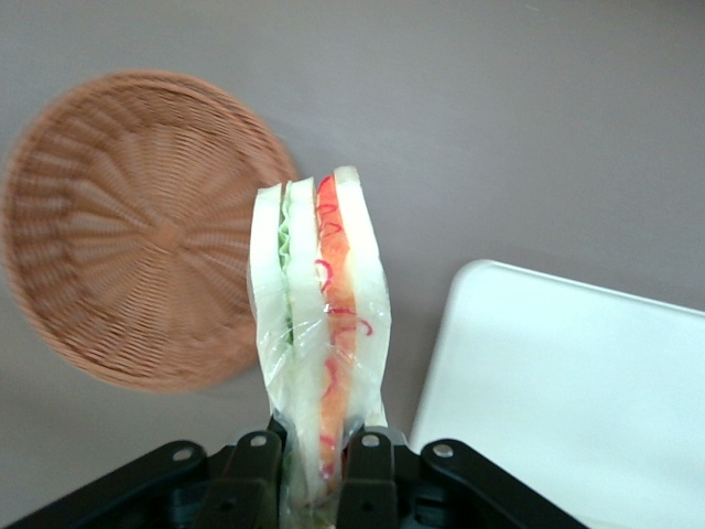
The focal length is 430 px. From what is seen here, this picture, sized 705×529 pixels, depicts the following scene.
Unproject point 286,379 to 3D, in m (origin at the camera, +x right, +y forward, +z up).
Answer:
(-0.022, 0.137, -0.035)

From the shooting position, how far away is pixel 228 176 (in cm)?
42.0

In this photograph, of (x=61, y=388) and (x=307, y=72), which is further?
(x=61, y=388)

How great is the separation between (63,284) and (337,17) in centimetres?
38.2

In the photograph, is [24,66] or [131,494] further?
[24,66]

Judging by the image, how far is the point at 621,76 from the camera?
41.2 centimetres

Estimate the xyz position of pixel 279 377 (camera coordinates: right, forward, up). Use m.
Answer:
(-0.025, 0.138, -0.035)

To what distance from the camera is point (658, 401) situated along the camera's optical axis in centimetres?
44.4

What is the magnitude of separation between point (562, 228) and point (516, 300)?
0.085 m

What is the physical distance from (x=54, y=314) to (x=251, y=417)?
220mm

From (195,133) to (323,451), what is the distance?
379 mm

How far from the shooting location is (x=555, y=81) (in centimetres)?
41.4

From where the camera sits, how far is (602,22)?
16.04 inches

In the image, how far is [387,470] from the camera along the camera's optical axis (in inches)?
4.05

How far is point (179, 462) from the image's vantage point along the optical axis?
0.106m

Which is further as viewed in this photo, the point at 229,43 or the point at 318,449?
the point at 229,43

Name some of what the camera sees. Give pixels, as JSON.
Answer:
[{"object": "clear-wrapped triangular sandwich", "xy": [318, 331]}]

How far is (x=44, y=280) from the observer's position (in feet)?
1.374
